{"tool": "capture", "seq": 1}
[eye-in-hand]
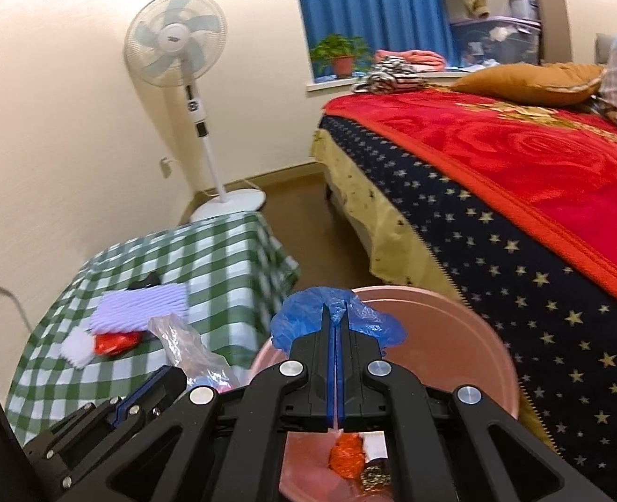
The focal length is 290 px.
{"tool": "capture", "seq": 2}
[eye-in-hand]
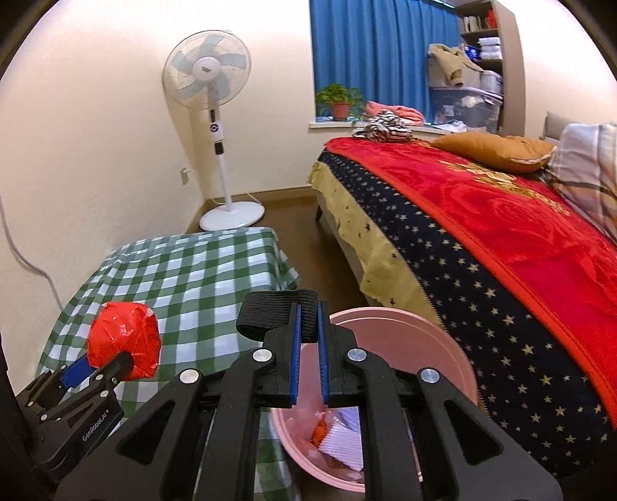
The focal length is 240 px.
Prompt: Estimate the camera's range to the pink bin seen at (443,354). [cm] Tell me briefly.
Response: I'd say 26.8 cm.

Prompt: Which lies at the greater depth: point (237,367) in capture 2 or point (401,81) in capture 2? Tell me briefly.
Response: My answer is point (401,81) in capture 2.

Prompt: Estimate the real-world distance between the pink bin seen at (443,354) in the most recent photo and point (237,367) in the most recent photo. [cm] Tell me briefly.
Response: I get 30.8 cm.

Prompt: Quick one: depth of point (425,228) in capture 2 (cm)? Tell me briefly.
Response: Looks like 32.0 cm.

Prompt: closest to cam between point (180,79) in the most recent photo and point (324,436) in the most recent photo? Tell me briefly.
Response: Point (324,436) in the most recent photo is nearer the lens.

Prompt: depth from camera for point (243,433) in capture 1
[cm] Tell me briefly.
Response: 5.5 cm.

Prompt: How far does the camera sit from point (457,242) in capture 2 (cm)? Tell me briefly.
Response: 26.4 cm.

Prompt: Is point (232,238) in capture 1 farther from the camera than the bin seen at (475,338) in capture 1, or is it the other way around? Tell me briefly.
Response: Point (232,238) in capture 1 is further.

